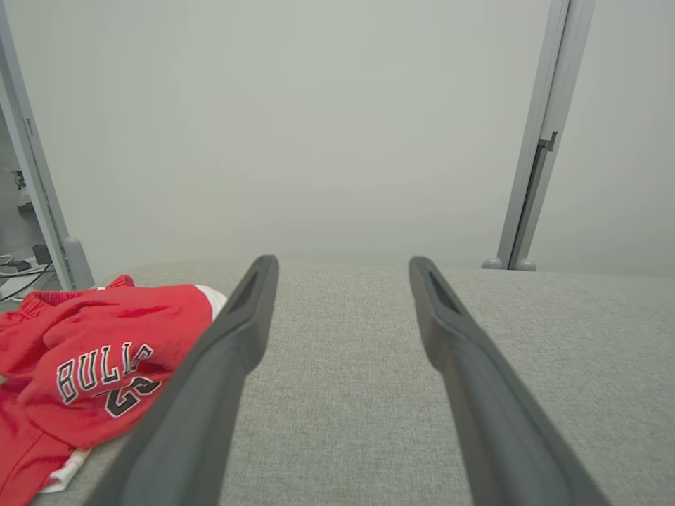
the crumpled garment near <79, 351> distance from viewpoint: 8.6 inches
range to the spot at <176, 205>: 29.4 inches
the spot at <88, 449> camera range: 8.3 inches
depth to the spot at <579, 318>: 12.7 inches
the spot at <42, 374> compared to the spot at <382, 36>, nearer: The spot at <42, 374>
